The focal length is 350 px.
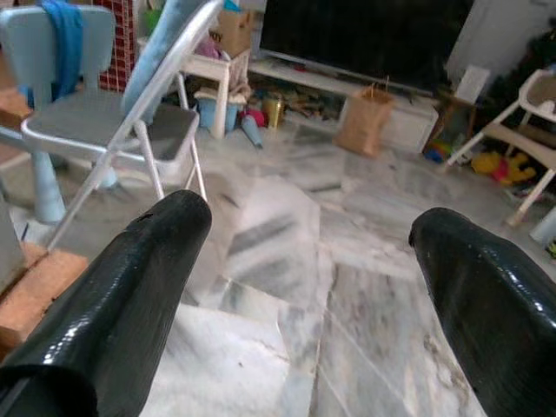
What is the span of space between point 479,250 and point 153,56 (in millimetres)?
920

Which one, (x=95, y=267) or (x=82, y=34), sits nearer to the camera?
(x=95, y=267)

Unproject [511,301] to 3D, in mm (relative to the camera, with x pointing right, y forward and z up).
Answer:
(42, 63, -18)

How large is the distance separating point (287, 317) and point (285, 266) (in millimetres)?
217

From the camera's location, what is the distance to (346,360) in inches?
38.93

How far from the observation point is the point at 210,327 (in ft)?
3.226

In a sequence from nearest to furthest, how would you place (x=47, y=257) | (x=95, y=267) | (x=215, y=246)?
(x=95, y=267)
(x=47, y=257)
(x=215, y=246)

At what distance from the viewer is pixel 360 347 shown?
1.032 metres

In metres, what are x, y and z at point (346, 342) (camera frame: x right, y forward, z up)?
(0.206, 1.033, -0.409)

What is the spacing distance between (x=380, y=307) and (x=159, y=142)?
2.849 ft

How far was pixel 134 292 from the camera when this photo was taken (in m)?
0.061

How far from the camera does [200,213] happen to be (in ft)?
0.332

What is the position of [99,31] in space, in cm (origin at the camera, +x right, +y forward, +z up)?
(-54.7, 108.7, 53.2)

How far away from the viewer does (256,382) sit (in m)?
0.886

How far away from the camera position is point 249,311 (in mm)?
1053

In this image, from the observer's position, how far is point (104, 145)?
0.860 m

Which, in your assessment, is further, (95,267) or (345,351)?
(345,351)

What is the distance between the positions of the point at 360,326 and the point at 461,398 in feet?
1.059

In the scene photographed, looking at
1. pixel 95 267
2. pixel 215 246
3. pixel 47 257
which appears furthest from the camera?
pixel 215 246

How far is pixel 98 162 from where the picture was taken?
2.796ft

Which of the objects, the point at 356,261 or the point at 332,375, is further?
the point at 356,261

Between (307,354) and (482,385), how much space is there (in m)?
0.984

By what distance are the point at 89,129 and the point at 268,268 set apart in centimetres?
69.0
